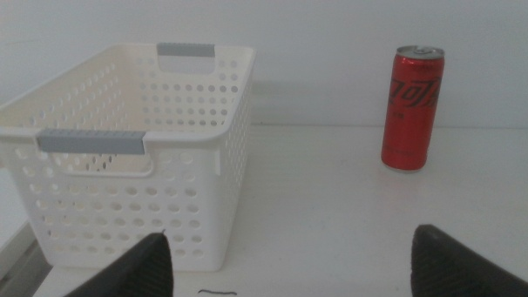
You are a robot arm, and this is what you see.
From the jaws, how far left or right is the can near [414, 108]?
153 mm to the right
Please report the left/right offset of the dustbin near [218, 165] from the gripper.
48 mm to the left
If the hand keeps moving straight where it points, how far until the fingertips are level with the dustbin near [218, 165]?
About 165 mm
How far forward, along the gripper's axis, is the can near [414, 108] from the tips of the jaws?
About 342 mm
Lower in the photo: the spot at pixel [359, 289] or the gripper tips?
The spot at pixel [359, 289]
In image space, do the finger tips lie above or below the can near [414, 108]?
Below
